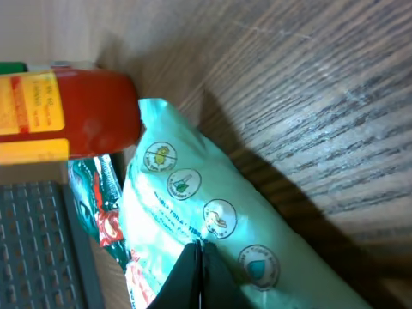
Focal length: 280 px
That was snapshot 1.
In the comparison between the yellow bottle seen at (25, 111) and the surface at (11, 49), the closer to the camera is the yellow bottle seen at (25, 111).
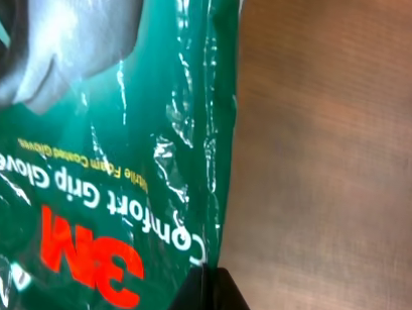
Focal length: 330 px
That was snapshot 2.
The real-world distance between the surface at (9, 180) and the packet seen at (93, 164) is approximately 43 millimetres.
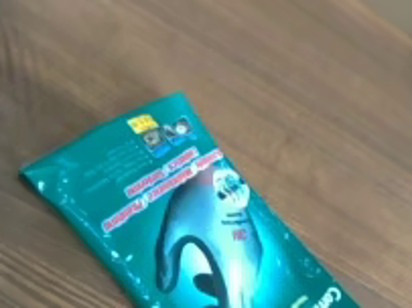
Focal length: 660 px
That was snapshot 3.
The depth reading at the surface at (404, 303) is 507 millimetres.
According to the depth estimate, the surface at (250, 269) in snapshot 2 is 189 millimetres from the camera.
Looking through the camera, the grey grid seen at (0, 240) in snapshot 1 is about 491 millimetres away.
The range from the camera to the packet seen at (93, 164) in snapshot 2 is 156 millimetres.
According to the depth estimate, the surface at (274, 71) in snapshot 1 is 86 millimetres from the camera.
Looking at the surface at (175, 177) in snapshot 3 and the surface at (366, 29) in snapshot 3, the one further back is the surface at (366, 29) in snapshot 3.
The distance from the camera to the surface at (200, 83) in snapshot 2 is 147 millimetres.
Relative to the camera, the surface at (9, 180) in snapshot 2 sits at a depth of 160 millimetres.
